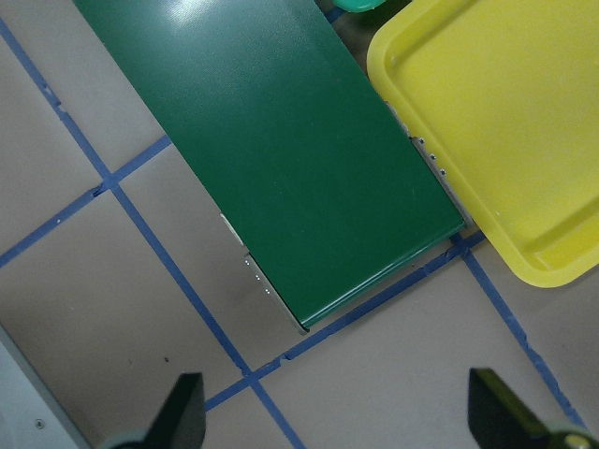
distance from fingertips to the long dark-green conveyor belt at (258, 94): 235 mm
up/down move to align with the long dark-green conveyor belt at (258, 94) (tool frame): up by 137 mm
